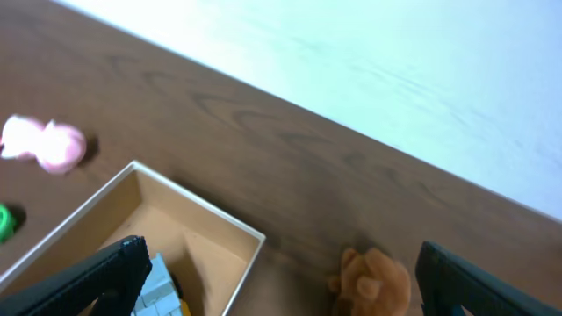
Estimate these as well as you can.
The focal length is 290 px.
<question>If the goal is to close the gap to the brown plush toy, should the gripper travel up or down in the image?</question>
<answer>Down</answer>
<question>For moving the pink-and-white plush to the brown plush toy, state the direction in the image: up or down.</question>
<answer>Down</answer>
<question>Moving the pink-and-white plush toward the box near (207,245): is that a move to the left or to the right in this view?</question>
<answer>Right</answer>
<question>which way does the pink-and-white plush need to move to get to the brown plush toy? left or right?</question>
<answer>Right</answer>
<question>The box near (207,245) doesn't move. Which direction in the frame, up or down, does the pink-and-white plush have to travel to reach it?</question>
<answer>Down</answer>
